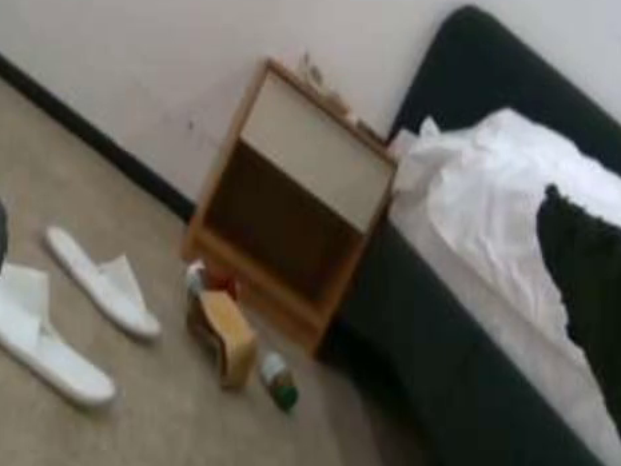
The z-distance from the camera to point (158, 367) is 108.8 centimetres.
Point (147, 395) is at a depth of 99.4 centimetres.
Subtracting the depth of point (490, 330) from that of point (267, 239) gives 67.7 centimetres.
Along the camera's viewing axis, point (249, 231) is 173.0 centimetres out.
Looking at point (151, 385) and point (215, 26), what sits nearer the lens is point (151, 385).
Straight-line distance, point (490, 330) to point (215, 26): 111.7 centimetres.
